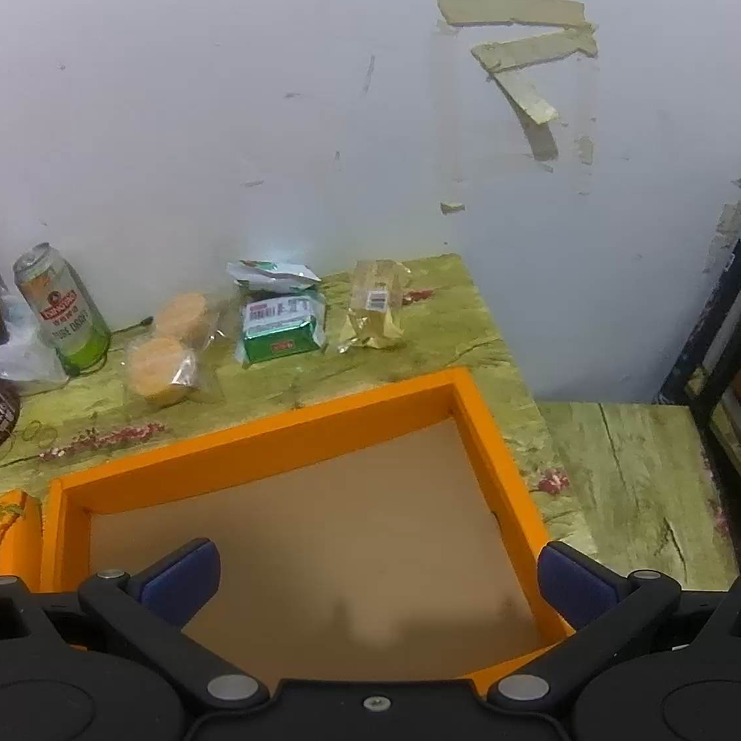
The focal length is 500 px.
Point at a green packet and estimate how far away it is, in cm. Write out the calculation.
Location: (280, 326)
Edge pixels: (241, 334), (324, 317)
Size in pixels = sqrt((324 - 241)**2 + (334 - 317)**2) = 85 px
Actual size ~ 8.9 cm
Depth = focal length * actual size / size in pixels = 500 * 8.9 / 85 = 52.4 cm
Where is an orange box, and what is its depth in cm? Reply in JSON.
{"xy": [262, 449], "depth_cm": 39.9}
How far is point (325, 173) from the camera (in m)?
0.486
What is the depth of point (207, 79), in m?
0.376
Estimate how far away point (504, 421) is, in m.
0.433
